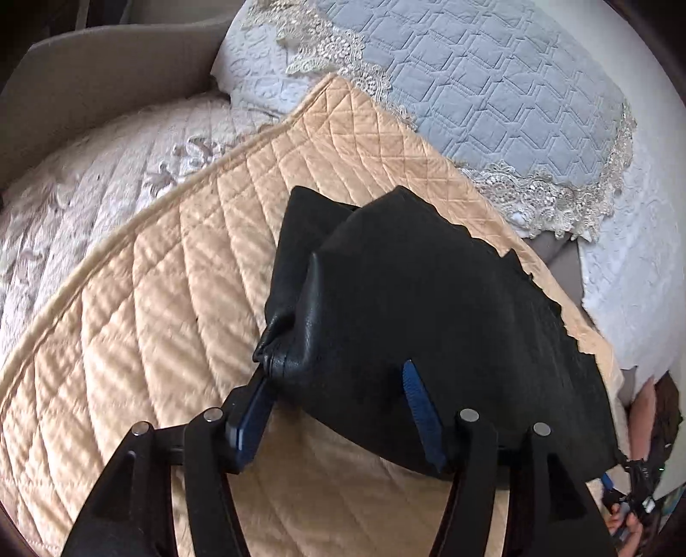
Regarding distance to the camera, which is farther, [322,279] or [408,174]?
[408,174]

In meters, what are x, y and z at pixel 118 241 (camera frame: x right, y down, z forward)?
(-0.118, -0.028, 0.103)

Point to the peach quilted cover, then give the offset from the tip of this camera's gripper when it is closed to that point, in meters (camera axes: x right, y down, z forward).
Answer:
(171, 300), offset (-0.079, -0.032, -0.024)

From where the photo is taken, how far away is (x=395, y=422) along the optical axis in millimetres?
111

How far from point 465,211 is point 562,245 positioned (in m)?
0.262

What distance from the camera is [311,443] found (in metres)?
0.104

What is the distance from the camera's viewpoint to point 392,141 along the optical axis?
27.7 cm

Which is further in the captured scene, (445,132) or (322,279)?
(445,132)

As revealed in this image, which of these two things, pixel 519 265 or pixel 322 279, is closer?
pixel 322 279

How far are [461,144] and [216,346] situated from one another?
371 millimetres

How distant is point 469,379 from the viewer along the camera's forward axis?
150 mm

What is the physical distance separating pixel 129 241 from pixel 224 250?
0.186 feet

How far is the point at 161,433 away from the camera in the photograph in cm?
6.5

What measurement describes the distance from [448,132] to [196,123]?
31.8 centimetres

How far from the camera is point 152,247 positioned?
0.113 m

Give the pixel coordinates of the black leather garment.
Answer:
(428, 309)

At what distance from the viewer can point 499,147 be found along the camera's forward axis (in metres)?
0.280

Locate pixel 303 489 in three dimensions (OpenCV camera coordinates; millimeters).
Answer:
(-15, 83, 90)

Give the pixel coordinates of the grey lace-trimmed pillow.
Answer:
(492,94)

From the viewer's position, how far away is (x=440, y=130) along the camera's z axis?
0.950ft
